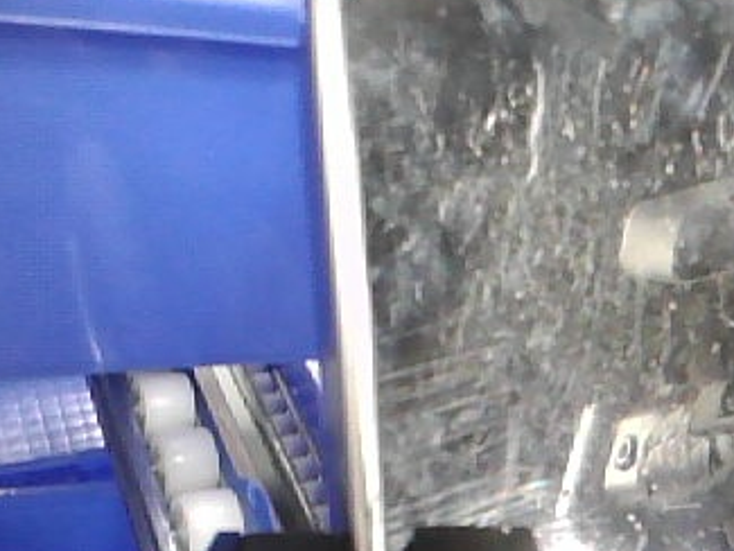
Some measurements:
Prompt: What distance is the silver tray at pixel (671,305) from the camera at? Roughly is fine. Use a full sentence.
Response: The distance between the lens and the silver tray at pixel (671,305) is 183 mm.

Prompt: What distance is the spot at (586,319) from the camera at? Roughly is fine. Use a full sentence.
Response: The camera is separated from the spot at (586,319) by 174 mm.

Prompt: Need depth of the spot at (412,484) from the camera. Roughly is fine. Use a full sentence.
Response: From where the picture was taken, the spot at (412,484) is about 160 mm away.

